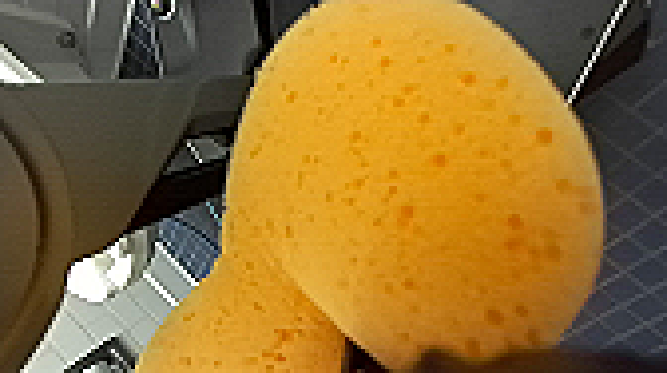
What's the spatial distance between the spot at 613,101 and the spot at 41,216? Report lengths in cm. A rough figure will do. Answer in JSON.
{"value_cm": 67}

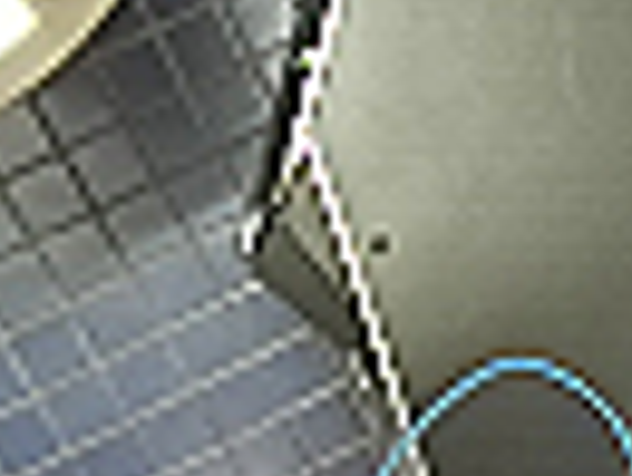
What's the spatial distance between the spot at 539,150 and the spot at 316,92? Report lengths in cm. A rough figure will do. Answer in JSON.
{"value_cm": 10}

